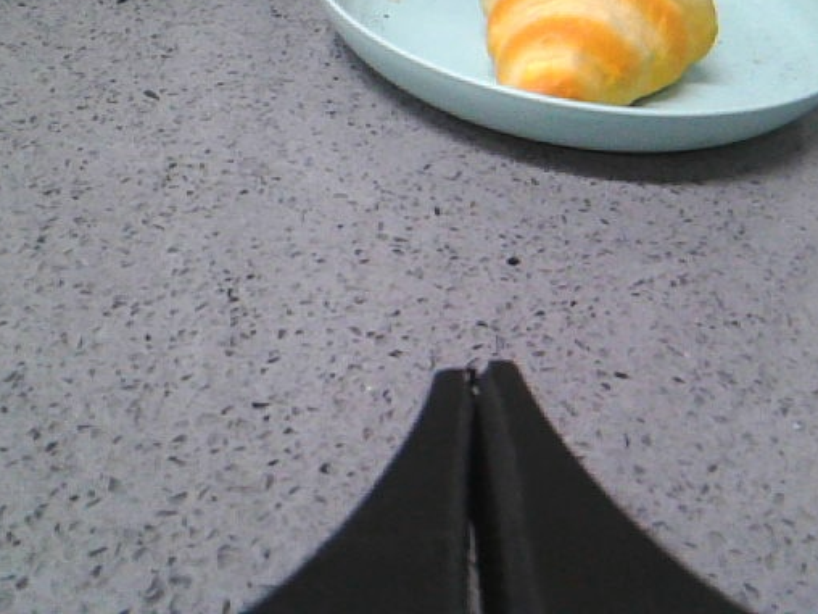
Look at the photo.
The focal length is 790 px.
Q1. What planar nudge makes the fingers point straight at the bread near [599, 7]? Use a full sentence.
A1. To point right at the bread near [599, 7], I need to shift 39 millimetres right and 44 millimetres up.

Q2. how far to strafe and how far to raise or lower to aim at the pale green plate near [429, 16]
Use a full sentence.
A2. The sideways and vertical offset from the gripper's axis to the pale green plate near [429, 16] is 18 millimetres left and 33 millimetres up.

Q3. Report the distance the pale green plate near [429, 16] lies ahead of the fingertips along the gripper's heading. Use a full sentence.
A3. Depth-wise, along the approach, the pale green plate near [429, 16] lies in front of the fingers by 221 millimetres.

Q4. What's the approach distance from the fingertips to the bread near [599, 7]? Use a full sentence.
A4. The gripper's remaining advance to be level with the bread near [599, 7] is 155 millimetres.

